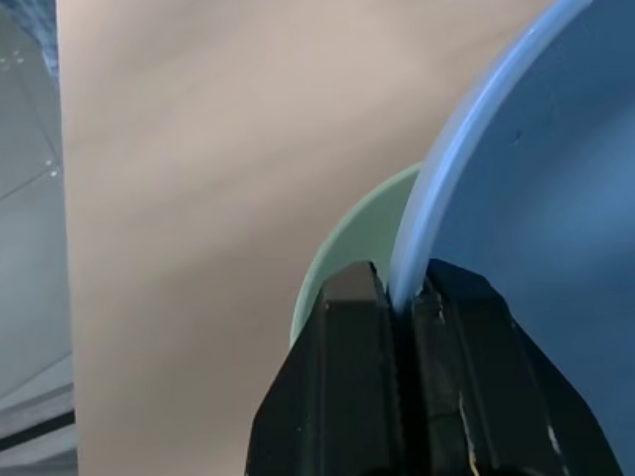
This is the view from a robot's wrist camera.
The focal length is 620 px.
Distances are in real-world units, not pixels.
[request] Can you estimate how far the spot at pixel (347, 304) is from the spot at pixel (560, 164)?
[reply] approx. 60 millimeters
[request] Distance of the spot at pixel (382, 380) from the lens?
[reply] approx. 65 millimeters
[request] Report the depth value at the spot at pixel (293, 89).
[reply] approx. 322 millimeters
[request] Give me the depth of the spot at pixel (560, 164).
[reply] approx. 113 millimeters
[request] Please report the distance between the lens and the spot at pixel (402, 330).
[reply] approx. 79 millimeters
